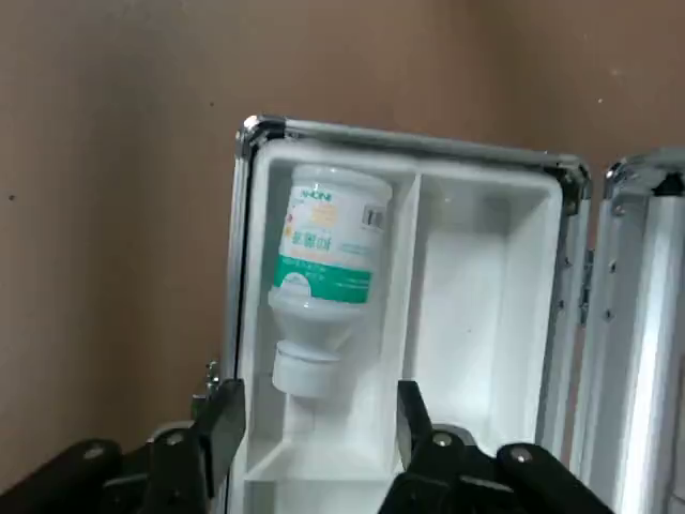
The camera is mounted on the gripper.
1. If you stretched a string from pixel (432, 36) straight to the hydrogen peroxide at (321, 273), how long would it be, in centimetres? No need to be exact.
22
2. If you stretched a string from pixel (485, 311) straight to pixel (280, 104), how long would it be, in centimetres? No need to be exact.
19
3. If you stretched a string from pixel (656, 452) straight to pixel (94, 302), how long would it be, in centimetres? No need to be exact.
32
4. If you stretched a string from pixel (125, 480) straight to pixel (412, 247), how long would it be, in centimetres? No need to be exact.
13
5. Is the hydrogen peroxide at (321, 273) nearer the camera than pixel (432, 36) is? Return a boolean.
true
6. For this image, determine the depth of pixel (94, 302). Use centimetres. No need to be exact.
27
